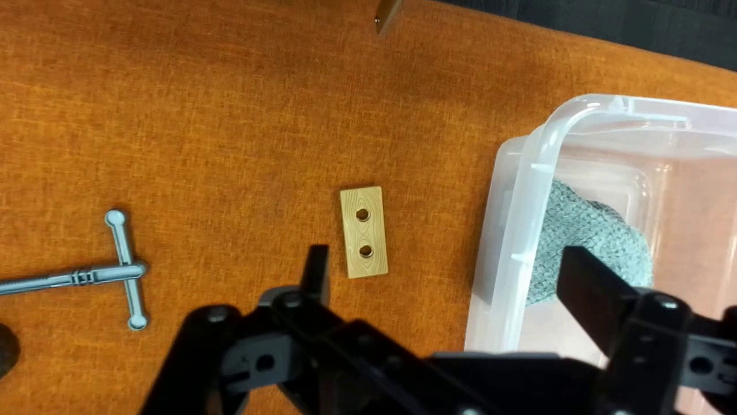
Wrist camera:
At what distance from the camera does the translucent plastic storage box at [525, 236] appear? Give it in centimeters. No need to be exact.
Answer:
The depth is 30 cm.
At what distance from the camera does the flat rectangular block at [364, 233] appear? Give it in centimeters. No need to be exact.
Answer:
The depth is 42 cm.
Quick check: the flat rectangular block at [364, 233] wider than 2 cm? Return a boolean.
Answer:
true
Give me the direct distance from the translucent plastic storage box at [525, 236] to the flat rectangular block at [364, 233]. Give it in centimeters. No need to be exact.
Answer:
approx 16 cm
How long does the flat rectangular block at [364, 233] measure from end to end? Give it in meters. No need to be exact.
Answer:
0.09 m.
